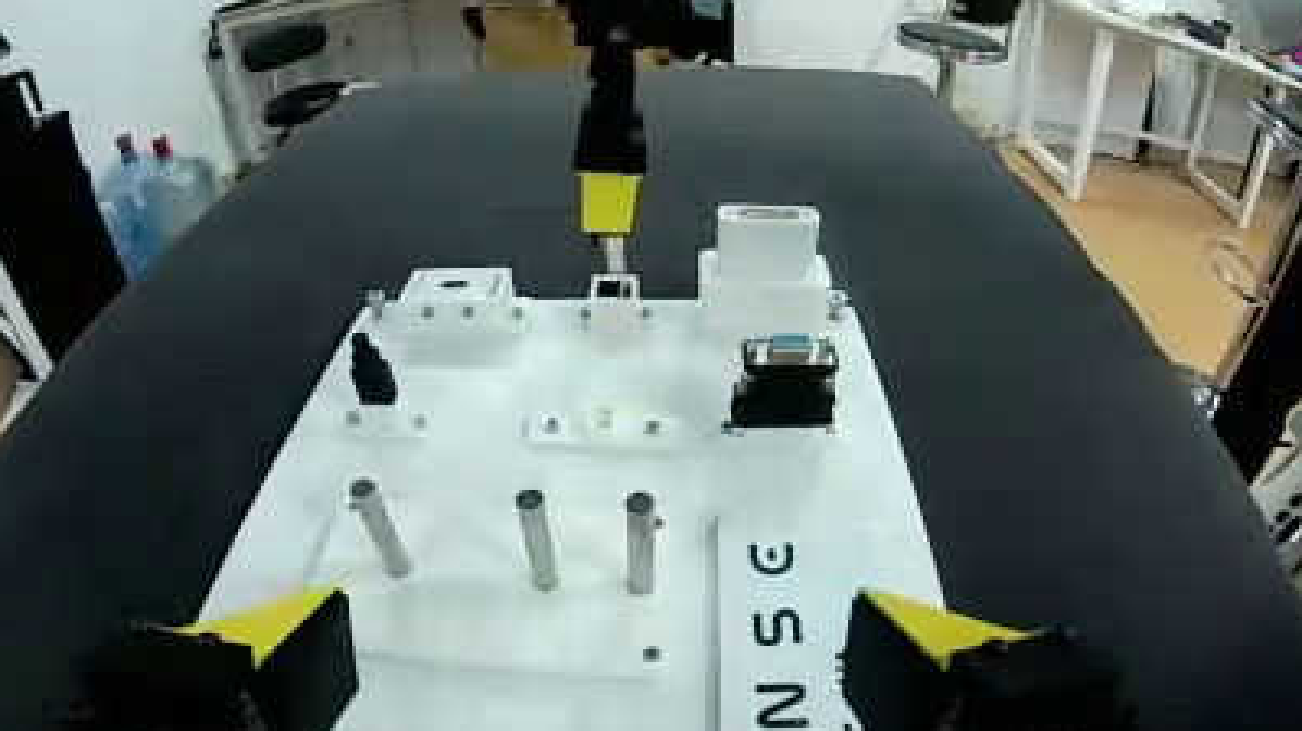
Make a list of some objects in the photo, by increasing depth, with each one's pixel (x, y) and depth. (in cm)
1. metal peg: [641, 513], 18.0 cm
2. metal peg: [530, 504], 19.1 cm
3. metal peg: [367, 500], 19.3 cm
4. white plastic block: [755, 243], 28.8 cm
5. white plastic block: [804, 305], 29.3 cm
6. white plastic block: [471, 314], 31.8 cm
7. black stool: [272, 50], 191.6 cm

